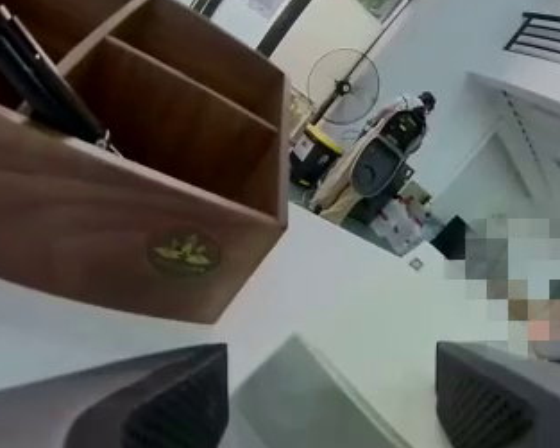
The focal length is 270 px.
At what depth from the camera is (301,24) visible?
97.26 inches

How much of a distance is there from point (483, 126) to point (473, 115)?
327mm

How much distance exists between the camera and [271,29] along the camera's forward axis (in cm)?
247.5

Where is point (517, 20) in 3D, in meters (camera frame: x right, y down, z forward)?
(2.979, -2.716, 2.096)

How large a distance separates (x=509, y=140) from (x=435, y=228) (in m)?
2.020

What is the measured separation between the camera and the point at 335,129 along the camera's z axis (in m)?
2.860

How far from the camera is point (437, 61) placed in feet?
8.231

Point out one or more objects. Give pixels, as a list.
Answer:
- brown wooden organiser box (31, 171)

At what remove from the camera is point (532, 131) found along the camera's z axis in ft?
9.095

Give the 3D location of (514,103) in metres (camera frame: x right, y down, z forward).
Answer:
(3.199, -1.713, 2.647)

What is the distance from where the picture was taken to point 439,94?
275.3cm

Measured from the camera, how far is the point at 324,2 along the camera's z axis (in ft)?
7.693

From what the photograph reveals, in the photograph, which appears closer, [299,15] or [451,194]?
[299,15]

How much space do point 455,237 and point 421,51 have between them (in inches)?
118.70

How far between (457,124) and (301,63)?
226.3cm

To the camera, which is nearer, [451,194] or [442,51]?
[442,51]

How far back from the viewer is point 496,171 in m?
3.586
